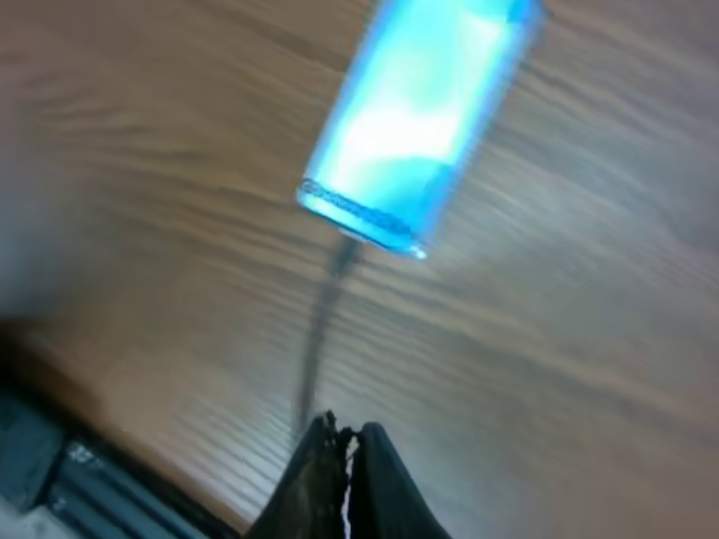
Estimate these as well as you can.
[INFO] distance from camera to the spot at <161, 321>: 0.324 meters
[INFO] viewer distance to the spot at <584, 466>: 0.260 meters
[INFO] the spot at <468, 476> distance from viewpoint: 0.276 meters
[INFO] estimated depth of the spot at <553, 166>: 0.261 meters
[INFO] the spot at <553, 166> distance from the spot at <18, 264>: 0.372 meters
